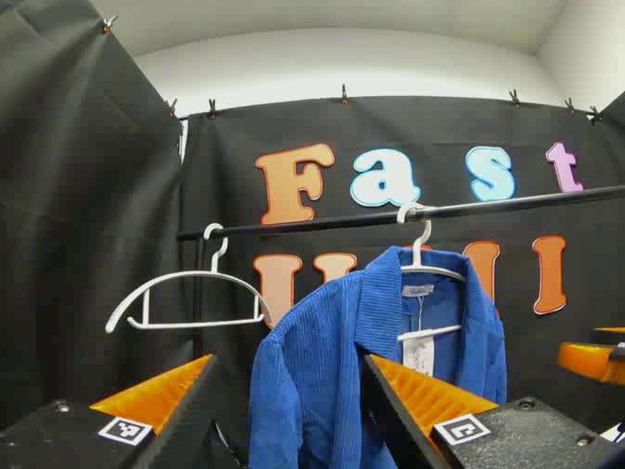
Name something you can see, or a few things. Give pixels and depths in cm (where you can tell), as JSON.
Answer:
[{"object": "black rail", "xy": [446, 212], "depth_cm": 35.3}, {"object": "blue corduroy jacket", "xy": [316, 402], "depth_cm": 27.5}, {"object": "empty white hanger", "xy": [190, 300]}]

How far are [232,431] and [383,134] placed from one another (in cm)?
139.4

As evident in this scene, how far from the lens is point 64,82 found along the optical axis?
406 mm

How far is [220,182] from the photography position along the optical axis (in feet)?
3.516

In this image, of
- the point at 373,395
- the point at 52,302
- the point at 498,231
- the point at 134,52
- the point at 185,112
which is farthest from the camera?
the point at 134,52

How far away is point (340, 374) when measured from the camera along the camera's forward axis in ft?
0.899

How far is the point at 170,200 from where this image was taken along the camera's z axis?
3.197 feet

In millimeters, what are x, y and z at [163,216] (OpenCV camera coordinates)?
(-499, -63, 909)

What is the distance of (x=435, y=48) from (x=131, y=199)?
2133 mm

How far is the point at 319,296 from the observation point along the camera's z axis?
296 mm

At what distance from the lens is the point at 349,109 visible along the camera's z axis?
1.049 m

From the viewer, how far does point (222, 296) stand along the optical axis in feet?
3.188

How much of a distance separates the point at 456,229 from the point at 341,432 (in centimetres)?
78.9

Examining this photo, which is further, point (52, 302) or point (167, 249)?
point (167, 249)

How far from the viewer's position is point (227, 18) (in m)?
1.669

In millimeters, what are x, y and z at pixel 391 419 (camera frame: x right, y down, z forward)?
(32, 83, 94)

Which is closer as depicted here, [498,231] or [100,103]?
[100,103]

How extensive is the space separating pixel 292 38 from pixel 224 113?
120.3 centimetres
